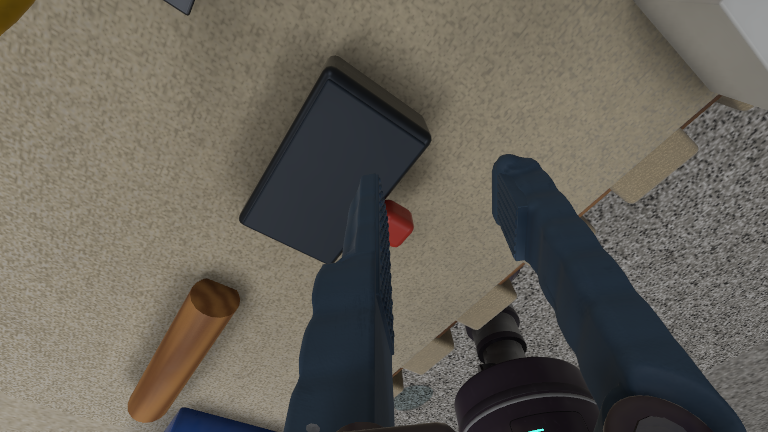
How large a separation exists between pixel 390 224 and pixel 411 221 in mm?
22

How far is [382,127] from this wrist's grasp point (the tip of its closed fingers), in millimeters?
114

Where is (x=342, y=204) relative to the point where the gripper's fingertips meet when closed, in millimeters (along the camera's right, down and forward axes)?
(-40, -2, 134)

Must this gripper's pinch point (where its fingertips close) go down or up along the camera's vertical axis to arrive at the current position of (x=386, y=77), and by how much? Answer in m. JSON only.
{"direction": "up", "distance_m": 0.119}

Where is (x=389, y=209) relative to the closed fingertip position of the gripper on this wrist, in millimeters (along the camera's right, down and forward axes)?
(5, 3, 129)

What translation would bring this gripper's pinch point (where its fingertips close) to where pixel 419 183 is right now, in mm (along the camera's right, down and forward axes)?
(39, -26, 190)

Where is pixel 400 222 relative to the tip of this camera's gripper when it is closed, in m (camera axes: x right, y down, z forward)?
(0.015, 0.015, 0.127)

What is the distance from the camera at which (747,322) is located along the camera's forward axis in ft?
6.02

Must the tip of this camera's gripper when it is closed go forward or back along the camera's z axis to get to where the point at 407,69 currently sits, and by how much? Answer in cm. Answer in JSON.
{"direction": "forward", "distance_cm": 12.4}

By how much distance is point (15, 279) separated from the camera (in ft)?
1.45

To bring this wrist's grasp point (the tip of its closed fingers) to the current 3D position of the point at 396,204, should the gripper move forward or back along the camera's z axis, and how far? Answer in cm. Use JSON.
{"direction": "forward", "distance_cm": 14.3}

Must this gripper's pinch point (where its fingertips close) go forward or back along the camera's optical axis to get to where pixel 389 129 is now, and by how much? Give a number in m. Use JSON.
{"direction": "forward", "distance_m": 0.095}

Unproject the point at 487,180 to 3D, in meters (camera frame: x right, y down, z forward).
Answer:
(0.115, -0.039, 0.396)

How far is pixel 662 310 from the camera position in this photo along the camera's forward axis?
1.75 meters

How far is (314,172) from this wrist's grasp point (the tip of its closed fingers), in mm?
133

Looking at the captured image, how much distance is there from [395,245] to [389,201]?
1.68 inches

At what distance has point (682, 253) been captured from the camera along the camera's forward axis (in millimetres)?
1545

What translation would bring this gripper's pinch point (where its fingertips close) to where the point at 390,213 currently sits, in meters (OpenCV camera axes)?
(0.005, 0.007, 0.125)

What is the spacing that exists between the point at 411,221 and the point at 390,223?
22 mm

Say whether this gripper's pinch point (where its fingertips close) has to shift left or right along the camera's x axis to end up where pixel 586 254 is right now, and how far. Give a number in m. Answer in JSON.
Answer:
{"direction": "right", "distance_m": 0.067}
